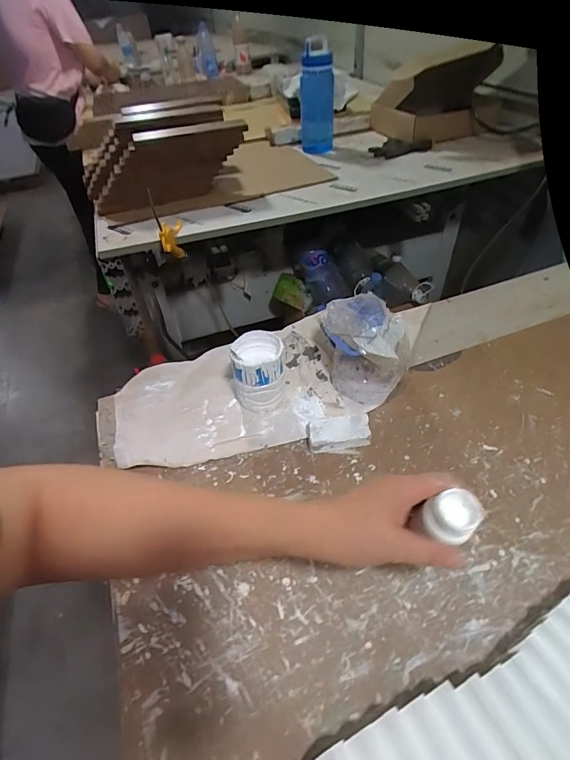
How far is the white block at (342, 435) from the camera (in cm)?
48.7
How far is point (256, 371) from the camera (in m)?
0.49
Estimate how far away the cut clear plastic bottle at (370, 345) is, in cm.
51.8
